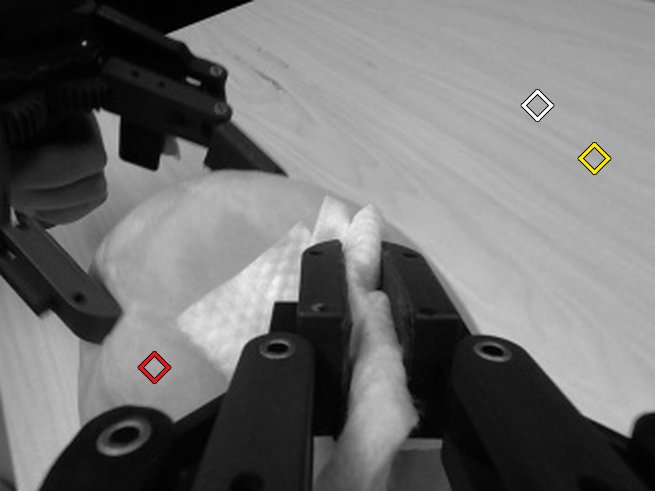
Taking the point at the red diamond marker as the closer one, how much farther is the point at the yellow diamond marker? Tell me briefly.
It's 19.2 cm farther away.

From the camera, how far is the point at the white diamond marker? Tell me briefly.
Close to 33.6 cm.

